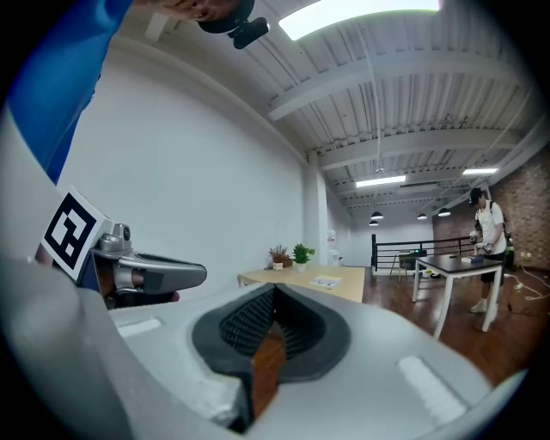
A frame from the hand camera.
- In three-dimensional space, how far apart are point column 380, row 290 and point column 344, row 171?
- 320.4 centimetres
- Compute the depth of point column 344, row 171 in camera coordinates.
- 340.7 centimetres
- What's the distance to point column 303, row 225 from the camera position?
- 237.2 centimetres
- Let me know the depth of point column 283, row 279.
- 101.4 centimetres
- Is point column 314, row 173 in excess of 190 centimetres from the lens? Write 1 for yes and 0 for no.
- 1
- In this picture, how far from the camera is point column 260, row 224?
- 148.0 centimetres
